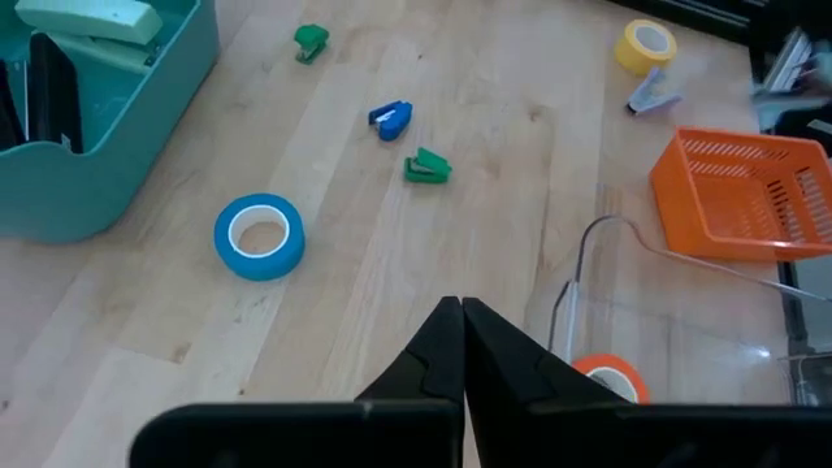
Operator: If the wrist camera were aimed at the orange tape roll at column 605, row 368, which way should it pan to aim at the blue tape roll at column 255, row 208, right or left?
Robot: Left.
Operator: If the aim is to nudge the blue tape roll at column 255, row 208 so it ends up nearer the orange tape roll at column 605, row 368, should the gripper contact the blue tape roll at column 255, row 208 on its right or left side from the camera's perspective?
Robot: Left.
